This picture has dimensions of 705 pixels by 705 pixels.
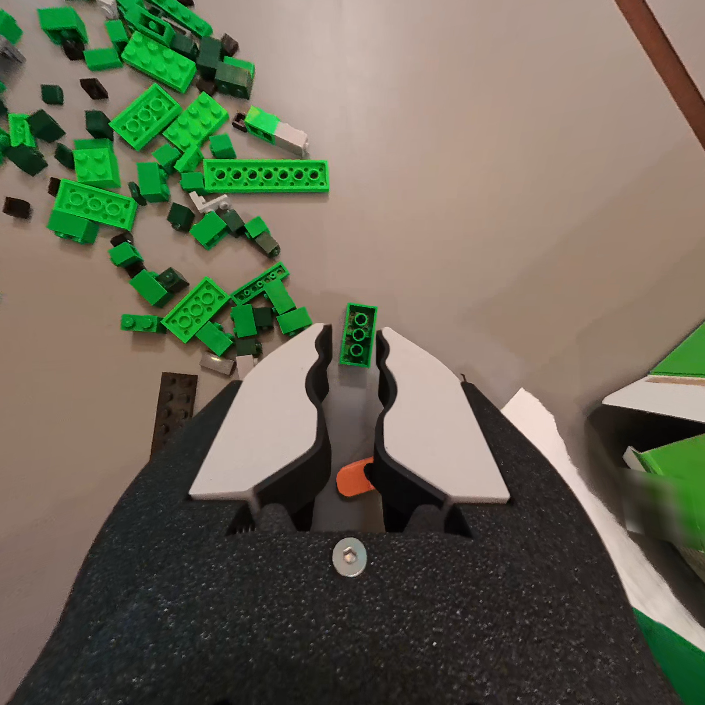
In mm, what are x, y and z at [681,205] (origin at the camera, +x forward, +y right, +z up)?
(189, 210, 94)

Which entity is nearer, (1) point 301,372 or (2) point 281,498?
(2) point 281,498

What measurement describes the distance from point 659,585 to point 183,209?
33.5cm

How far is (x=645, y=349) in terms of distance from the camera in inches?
7.20

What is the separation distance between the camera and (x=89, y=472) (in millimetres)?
146

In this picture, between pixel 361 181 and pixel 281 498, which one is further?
pixel 361 181

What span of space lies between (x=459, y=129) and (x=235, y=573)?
0.225 m

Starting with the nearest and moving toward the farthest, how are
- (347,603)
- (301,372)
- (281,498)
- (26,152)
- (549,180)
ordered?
1. (347,603)
2. (281,498)
3. (301,372)
4. (26,152)
5. (549,180)

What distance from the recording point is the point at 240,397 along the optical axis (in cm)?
8.7

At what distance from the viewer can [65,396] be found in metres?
0.146

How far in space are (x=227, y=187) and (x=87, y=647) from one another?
17.2 cm

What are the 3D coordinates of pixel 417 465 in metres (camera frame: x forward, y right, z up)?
(0.068, 0.015, -0.026)

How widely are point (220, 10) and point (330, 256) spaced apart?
14.6 centimetres

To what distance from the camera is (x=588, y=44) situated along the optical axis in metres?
0.186

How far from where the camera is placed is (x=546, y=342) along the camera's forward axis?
6.93 inches

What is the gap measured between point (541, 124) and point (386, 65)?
0.100 meters

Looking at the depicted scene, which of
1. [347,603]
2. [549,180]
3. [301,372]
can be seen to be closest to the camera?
[347,603]

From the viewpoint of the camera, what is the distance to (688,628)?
172 mm

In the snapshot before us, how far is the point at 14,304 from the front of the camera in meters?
0.145

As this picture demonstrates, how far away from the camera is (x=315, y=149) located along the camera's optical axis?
0.542ft

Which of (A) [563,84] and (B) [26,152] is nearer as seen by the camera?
(B) [26,152]

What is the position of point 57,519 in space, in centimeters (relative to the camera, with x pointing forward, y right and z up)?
(14.4, -14.3, -8.1)

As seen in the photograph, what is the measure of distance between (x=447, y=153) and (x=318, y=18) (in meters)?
0.104
